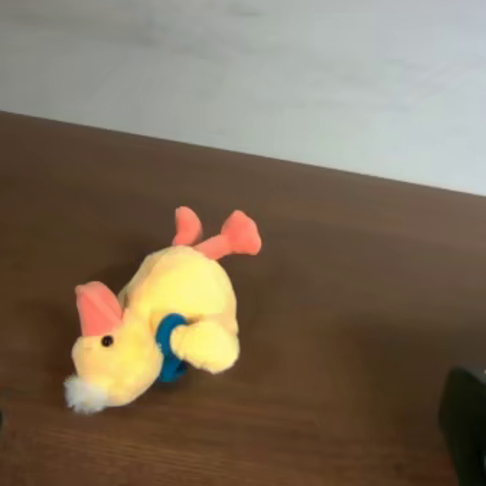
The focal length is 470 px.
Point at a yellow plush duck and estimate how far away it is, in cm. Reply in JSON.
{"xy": [159, 328], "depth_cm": 26.8}
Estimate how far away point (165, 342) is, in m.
0.266
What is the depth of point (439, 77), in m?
0.553
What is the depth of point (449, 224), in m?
0.534
